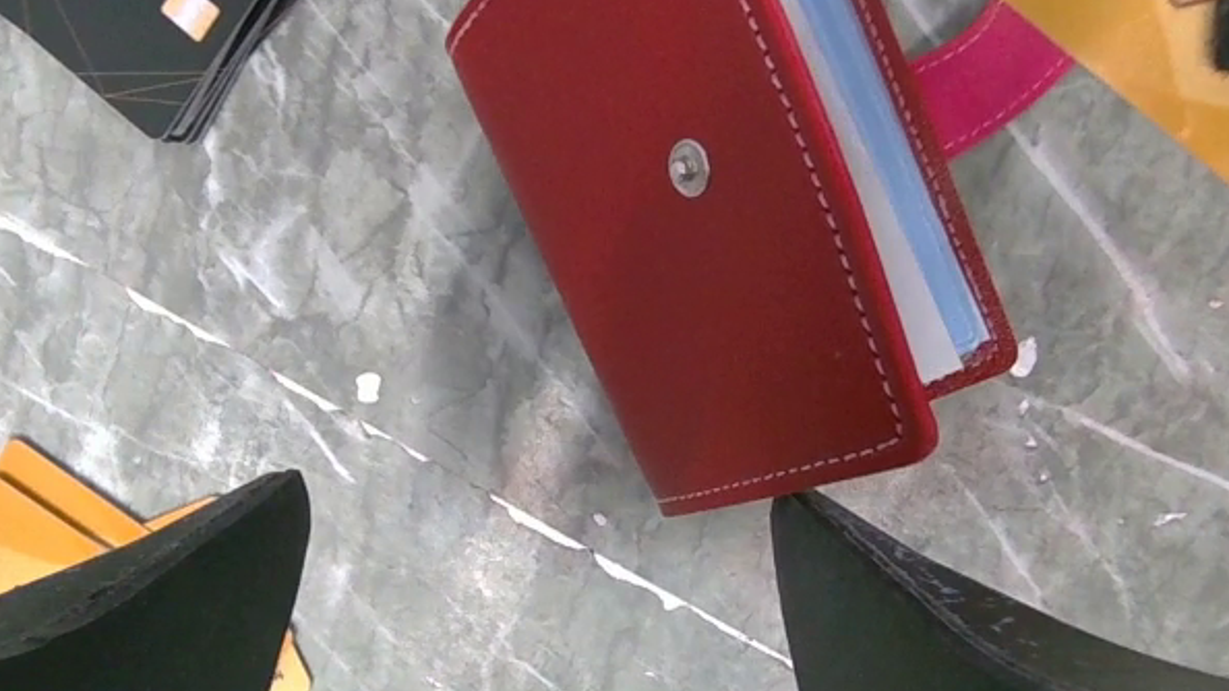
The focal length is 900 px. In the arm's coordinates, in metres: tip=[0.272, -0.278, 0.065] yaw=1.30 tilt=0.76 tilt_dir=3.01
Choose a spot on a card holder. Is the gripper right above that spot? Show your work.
Card holder: at (656, 102)
Spot straight below the gripper: (577, 439)
Offset right in the image ~ 0.019 m
Offset up in the image ~ 0.063 m
Image right, in the arm's axes = (cos(yaw), sin(yaw)) = (cos(1.30), sin(1.30)) = (0.267, 0.964)
Image up, in the arm's axes = (-sin(yaw), cos(yaw)) = (-0.964, 0.267)
Move = offset right * image right + offset up * image up = 0.019 * (0.267, 0.964) + 0.063 * (-0.964, 0.267) = (-0.056, 0.035) m
New position = tip + move = (0.272, -0.278) + (-0.056, 0.035) = (0.216, -0.243) m
Length of the move = sqrt((-0.056)**2 + 0.035**2) = 0.066 m
Lined up (within 0.02 m)? 0.066 >= 0.02, so no
